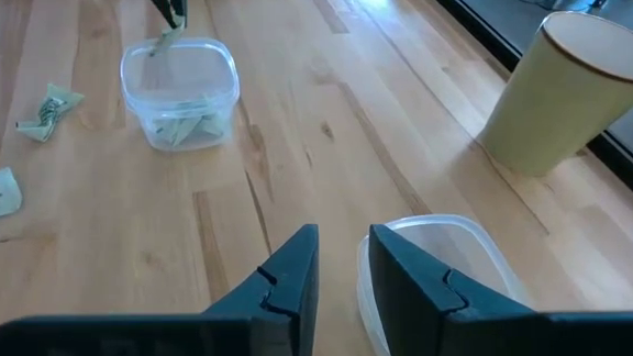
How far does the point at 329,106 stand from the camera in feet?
1.19

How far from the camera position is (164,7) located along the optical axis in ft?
0.83

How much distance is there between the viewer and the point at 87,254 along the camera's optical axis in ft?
0.76

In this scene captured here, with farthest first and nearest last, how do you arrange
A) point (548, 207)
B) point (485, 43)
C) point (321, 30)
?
point (485, 43) > point (321, 30) > point (548, 207)

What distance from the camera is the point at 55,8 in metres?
0.40

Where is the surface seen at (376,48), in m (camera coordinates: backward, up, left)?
(-0.446, 0.161, -0.075)

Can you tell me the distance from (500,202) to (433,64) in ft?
0.69

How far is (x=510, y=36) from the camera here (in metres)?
0.48

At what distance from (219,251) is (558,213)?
0.964 ft

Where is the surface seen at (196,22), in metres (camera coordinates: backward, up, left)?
(-0.423, 0.184, 0.142)

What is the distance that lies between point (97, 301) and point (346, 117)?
255 mm

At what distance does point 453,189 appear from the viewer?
1.038 ft

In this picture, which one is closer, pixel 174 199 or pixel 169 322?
pixel 169 322

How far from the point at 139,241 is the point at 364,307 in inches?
6.23

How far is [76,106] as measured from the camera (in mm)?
311

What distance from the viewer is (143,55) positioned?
284 mm

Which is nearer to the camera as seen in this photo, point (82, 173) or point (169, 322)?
point (169, 322)

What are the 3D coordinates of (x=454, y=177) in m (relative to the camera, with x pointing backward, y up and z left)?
(-0.325, 0.000, -0.126)

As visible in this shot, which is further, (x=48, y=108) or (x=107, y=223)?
(x=48, y=108)

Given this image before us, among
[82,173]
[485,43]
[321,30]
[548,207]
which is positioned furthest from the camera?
[485,43]

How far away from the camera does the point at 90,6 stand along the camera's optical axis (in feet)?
1.35

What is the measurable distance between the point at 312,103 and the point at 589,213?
10.93 inches

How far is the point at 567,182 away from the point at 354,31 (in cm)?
30.1
